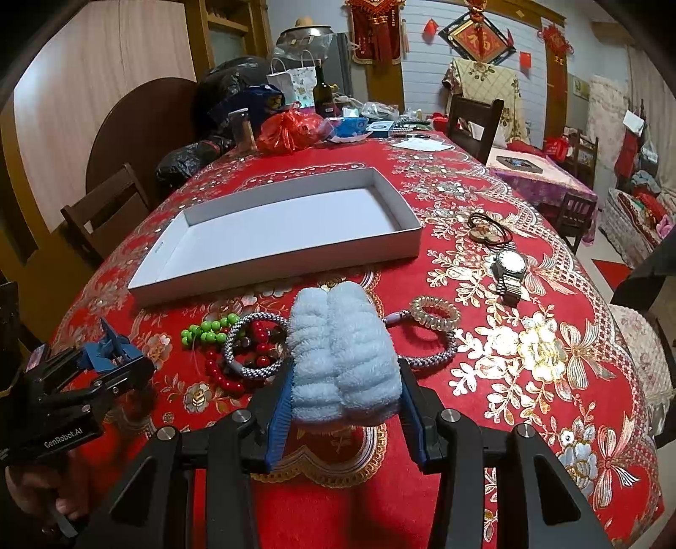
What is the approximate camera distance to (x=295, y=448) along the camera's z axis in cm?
14.2

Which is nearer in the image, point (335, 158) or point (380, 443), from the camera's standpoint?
point (380, 443)

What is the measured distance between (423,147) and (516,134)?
2.635m

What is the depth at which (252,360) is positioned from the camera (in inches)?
7.21

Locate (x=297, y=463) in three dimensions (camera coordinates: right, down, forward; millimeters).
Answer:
(-26, 99, 135)

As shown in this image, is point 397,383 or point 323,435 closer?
point 397,383

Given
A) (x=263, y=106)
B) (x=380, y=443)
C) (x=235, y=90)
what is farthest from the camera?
(x=235, y=90)

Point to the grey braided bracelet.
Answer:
[254,357]

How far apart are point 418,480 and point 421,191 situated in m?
0.388

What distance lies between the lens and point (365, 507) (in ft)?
0.367

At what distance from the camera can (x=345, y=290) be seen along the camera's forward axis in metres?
0.133

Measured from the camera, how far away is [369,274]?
0.812ft

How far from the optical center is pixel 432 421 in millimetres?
76

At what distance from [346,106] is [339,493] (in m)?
1.139

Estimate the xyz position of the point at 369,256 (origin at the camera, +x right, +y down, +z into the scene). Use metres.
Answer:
(0.028, -0.042, 0.247)

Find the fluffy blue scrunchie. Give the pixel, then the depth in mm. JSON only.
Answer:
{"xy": [344, 359], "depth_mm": 103}

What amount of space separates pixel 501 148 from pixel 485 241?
2579mm

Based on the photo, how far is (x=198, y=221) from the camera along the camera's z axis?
39.4 centimetres

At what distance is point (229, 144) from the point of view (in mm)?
1028
